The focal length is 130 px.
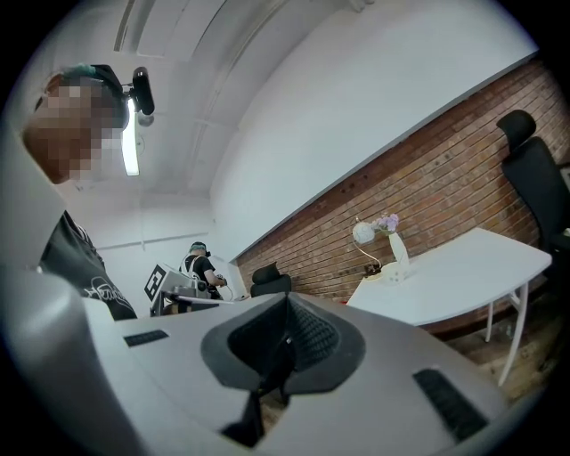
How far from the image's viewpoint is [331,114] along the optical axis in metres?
0.80

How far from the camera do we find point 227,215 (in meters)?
2.21

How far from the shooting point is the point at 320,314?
0.07 metres

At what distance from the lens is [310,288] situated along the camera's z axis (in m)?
1.32

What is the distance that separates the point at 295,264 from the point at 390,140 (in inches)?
52.72

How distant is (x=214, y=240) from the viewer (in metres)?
2.58

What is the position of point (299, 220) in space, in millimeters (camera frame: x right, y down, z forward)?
(134, -76, 1325)

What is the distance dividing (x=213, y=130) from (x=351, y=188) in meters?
2.13

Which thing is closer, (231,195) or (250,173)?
(250,173)

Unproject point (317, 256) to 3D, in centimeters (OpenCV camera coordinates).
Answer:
(29.1, 26.1, 121.9)

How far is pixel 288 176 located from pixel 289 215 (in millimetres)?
350

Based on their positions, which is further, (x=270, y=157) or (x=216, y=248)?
(x=216, y=248)

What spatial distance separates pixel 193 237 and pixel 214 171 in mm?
1387

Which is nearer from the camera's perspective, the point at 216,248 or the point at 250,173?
the point at 250,173

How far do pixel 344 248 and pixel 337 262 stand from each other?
0.15 m

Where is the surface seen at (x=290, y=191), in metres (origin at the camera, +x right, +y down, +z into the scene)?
(0.041, -0.321, 1.169)

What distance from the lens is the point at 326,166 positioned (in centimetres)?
90.5

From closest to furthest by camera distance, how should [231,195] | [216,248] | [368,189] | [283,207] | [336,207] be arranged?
[368,189]
[336,207]
[283,207]
[231,195]
[216,248]

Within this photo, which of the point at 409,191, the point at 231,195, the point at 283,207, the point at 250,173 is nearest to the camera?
the point at 409,191

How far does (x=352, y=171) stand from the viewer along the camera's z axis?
81.8 cm

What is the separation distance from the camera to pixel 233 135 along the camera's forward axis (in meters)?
1.84

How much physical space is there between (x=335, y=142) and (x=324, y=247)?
847 mm

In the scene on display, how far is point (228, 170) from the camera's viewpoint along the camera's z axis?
204.2 cm
